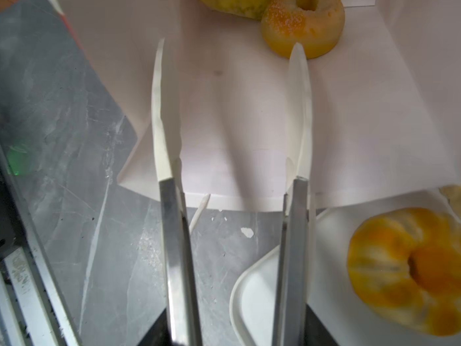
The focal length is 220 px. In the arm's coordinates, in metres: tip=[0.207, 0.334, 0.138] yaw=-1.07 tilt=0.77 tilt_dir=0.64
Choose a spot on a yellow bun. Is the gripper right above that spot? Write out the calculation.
Yellow bun: pixel (420, 268)
Spot straight below the gripper: (250, 284)
Error right in the image: about 0.137 m
Error up in the image: about 0.014 m
Image right, in the arm's axes = (cos(yaw), sin(yaw)) = (cos(-1.07), sin(-1.07)) = (0.480, -0.877)
Image up, in the arm's axes = (-sin(yaw), cos(yaw)) = (0.877, 0.480)
Move = error right * image right + error up * image up = 0.137 * (0.480, -0.877) + 0.014 * (0.877, 0.480) = (0.078, -0.113) m
New position = tip + move = (0.207, 0.334) + (0.078, -0.113) = (0.285, 0.221) m
Length of the move = sqrt(0.078^2 + (-0.113)^2) = 0.137 m
Lined up (within 0.02 m)? 0.137 >= 0.02, so no
